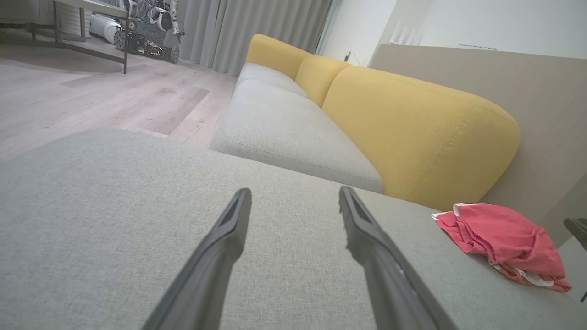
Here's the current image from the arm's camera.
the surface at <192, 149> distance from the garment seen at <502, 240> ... 59.6 cm
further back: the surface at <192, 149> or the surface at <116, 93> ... The surface at <116, 93>
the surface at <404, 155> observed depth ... 75.1 cm
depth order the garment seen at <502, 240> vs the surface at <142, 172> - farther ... The garment seen at <502, 240>
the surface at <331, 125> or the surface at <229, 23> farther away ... The surface at <229, 23>
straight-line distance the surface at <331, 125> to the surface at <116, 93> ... 138.1 cm
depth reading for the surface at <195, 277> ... 6.2 cm
